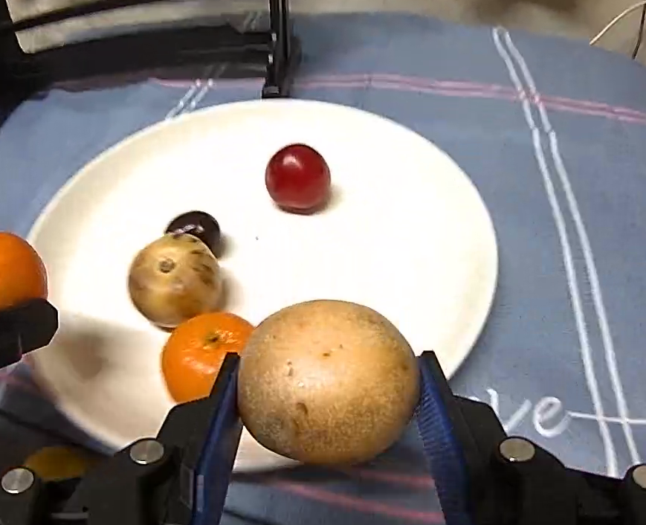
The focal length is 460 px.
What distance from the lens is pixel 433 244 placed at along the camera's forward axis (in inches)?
9.39

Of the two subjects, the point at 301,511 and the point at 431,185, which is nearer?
the point at 301,511

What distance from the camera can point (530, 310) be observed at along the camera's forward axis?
21.3 cm

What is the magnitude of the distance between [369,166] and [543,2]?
858 mm

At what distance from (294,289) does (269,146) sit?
0.394 ft

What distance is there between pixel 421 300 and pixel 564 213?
0.119 metres

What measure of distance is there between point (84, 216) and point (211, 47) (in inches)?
8.74

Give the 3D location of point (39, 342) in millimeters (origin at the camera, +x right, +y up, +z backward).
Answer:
(-104, -30, -142)

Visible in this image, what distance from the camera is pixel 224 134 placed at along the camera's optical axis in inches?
12.17

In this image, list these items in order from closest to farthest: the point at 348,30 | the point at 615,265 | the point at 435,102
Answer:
the point at 615,265 → the point at 435,102 → the point at 348,30

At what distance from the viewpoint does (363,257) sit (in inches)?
9.73

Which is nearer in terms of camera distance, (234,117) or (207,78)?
(234,117)

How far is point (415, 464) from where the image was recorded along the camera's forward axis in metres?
0.171

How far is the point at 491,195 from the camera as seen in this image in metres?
0.272

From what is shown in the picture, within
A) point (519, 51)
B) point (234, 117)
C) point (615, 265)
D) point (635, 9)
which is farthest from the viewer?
point (635, 9)

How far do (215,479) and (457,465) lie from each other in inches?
1.84

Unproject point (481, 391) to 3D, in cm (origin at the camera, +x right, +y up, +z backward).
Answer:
(7.0, -5.7, -18.8)

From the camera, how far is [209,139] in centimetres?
30.8

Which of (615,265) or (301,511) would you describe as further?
(615,265)

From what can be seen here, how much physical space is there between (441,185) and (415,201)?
0.018m

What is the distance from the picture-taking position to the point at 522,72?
0.379m

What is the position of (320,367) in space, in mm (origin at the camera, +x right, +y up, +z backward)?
(-1, -23, -98)

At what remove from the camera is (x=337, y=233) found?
26.1 centimetres
